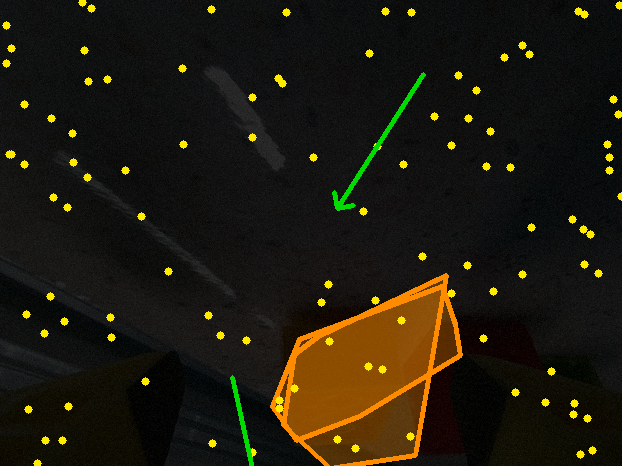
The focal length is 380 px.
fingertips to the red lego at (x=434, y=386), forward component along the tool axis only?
1.8 centimeters.
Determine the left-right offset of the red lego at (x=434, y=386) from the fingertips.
3.8 centimeters to the right.
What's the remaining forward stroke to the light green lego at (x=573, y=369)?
4.2 centimeters.
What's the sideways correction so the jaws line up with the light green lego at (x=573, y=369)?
10.2 centimeters to the right.
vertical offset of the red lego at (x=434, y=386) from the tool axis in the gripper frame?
2.6 centimeters down.
